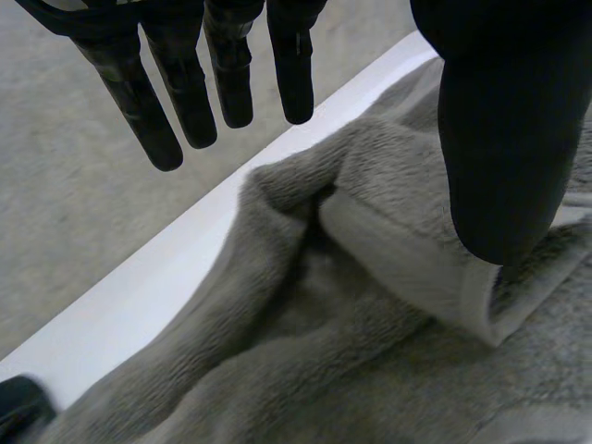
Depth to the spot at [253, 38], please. 66 centimeters.
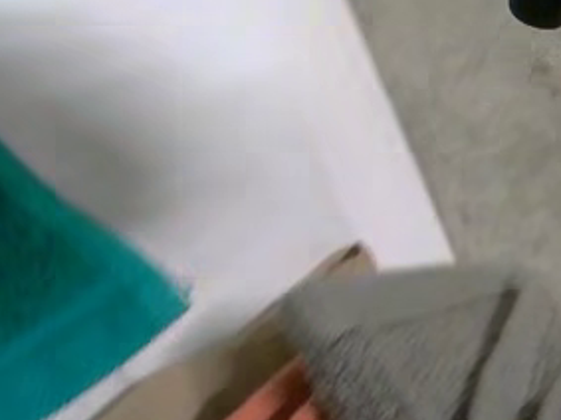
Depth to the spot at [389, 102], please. 58 centimeters.
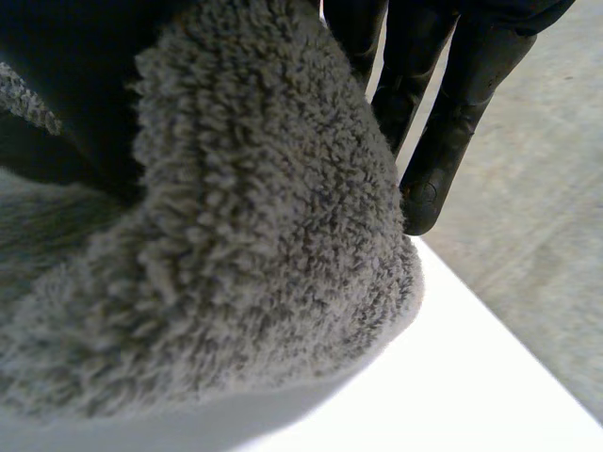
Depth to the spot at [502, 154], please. 58 centimeters.
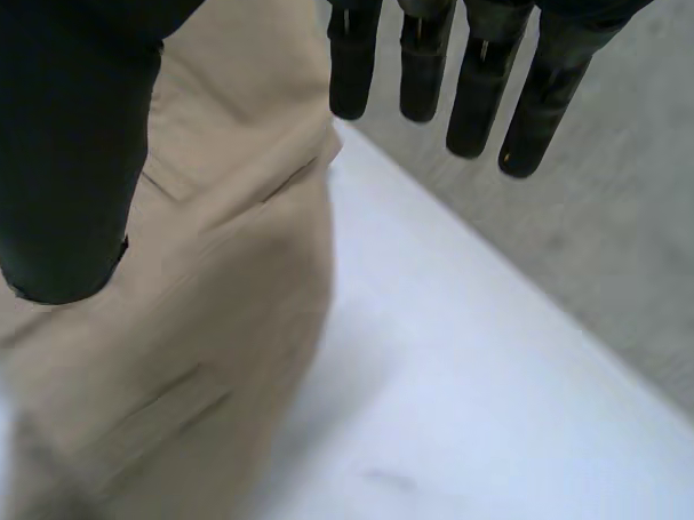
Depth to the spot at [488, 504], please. 31 centimeters.
